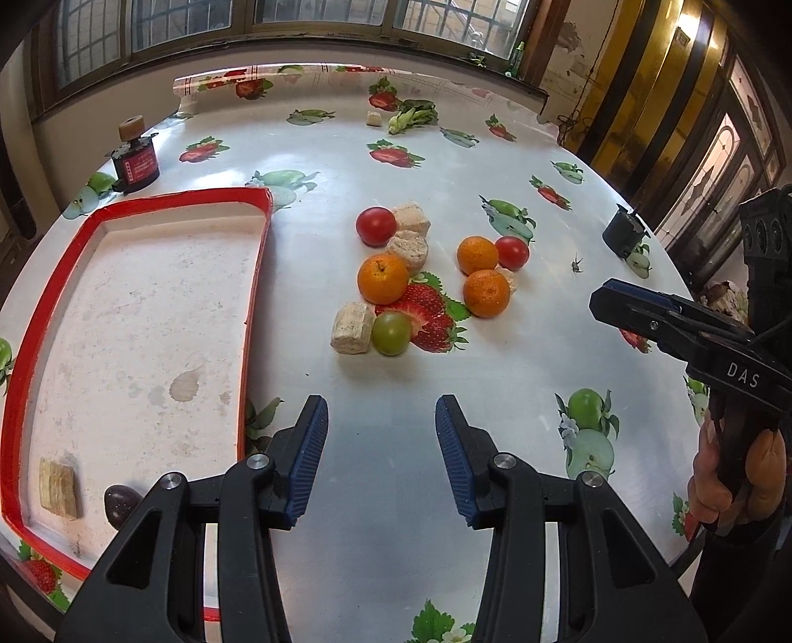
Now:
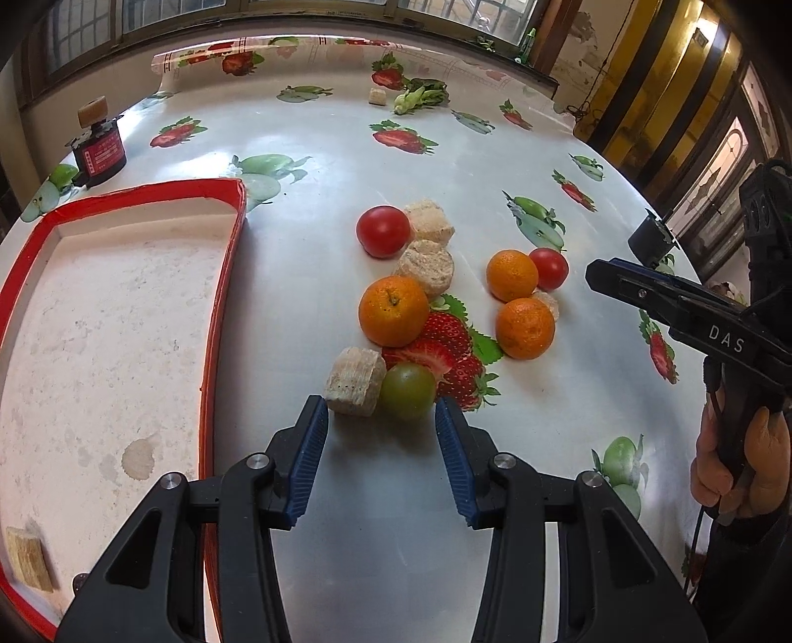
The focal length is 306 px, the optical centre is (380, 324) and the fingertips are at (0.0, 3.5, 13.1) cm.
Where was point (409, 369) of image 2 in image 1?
[392, 314]
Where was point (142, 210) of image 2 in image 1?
[184, 211]
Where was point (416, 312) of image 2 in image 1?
[398, 276]
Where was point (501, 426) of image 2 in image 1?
[469, 368]
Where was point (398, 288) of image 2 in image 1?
[384, 260]
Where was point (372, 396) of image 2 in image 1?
[366, 333]
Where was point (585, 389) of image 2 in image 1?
[547, 345]
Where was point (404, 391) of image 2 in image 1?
[389, 330]
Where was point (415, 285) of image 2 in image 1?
[397, 259]
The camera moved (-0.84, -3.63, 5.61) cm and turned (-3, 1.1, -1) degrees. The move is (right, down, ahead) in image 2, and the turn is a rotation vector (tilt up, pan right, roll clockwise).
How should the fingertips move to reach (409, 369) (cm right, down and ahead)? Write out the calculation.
Match in image 1: (392, 314)
Lens distortion: small
Corrected for the turn = (392, 314) rotated by (3, -1.1, 1) degrees = (386, 298)
Shift in y = 298 - 369 = -71 px
Pixels from centre = 298 - 324 = -26 px
Depth = (focal length · move down - pixels from centre · move ahead) / shift = (306 · (-3.63) - (-26) · 5.61) / (-71) = (-1110.78 - (-145.86)) / (-71) = -964.92 / (-71) = 13.6 cm
Right of the camera = (x - centre x) · depth / focal length = (409 - 380) · 13.6 / 306 = 1.3 cm
Down from the camera = (y - centre y) · depth / focal length = (369 - 324) · 13.6 / 306 = 2.0 cm
From the fingertips = (right, down, depth) - fingertips = (1.3, 2.0, 13.6) - (0.0, 3.5, 13.1) = (1.3, -1.5, 0.5) cm
Between the fingers? maybe
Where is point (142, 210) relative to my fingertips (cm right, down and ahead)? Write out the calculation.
Match in image 1: (184, 211)
Lens distortion: too large to triangulate
Depth ≈ 16.1 cm
Right of the camera ≈ -17.4 cm
Down from the camera ≈ -8.3 cm
From the fingertips = (right, down, depth) - fingertips = (-17.4, -8.3, 16.1) - (0.0, 3.5, 13.1) = (-17.4, -11.8, 3.0) cm
Between the fingers? no
